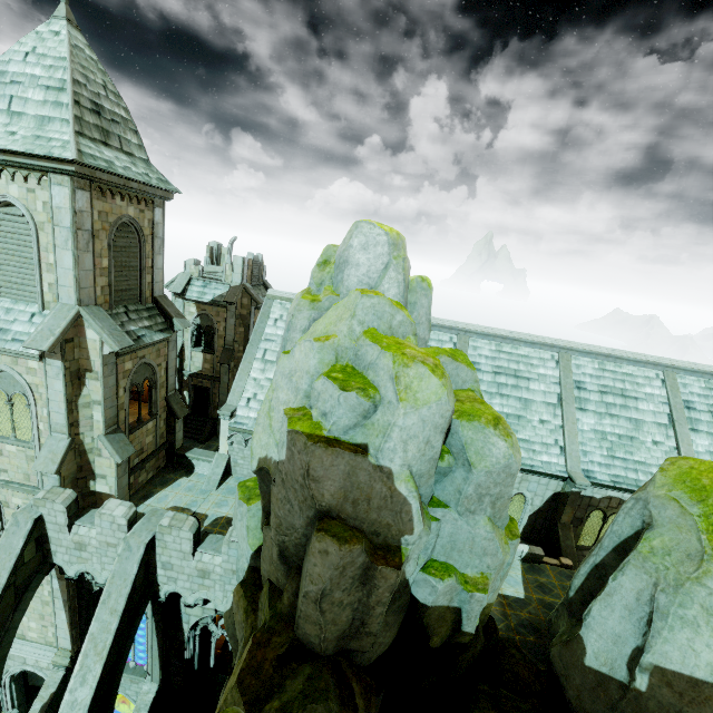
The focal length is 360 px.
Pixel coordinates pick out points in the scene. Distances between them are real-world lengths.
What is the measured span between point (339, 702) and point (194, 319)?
25438 mm

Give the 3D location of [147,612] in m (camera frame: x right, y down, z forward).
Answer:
(-9.08, 11.11, 15.49)

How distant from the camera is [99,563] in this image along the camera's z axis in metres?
13.4

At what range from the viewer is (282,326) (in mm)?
21297

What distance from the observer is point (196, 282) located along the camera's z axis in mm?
27344

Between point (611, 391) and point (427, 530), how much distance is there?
17.6 metres

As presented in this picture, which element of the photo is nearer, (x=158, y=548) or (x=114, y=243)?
(x=158, y=548)

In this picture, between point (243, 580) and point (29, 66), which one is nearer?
point (243, 580)

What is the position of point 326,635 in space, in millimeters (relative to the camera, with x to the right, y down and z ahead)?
(-643, 6079, 7766)

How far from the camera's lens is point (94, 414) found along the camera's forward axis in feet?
46.5

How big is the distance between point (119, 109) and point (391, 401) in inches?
646

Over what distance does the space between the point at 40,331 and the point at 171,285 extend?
1659cm

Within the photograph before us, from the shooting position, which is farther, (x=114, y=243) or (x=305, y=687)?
(x=114, y=243)

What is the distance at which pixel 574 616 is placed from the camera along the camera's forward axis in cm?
1063

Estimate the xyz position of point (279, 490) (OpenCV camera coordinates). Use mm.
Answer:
(-1914, 3318, 8812)

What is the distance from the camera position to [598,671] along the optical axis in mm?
9016

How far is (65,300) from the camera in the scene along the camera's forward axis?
42.7 feet

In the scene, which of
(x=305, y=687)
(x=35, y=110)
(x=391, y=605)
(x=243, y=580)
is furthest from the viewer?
(x=35, y=110)

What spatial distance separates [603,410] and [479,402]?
14395mm

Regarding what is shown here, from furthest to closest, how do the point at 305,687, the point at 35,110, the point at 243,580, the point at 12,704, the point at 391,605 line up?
the point at 12,704 → the point at 35,110 → the point at 243,580 → the point at 391,605 → the point at 305,687

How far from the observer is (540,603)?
14.7 meters

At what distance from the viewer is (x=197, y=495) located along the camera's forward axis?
17547 mm

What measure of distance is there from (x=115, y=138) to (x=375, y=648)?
19.6 metres
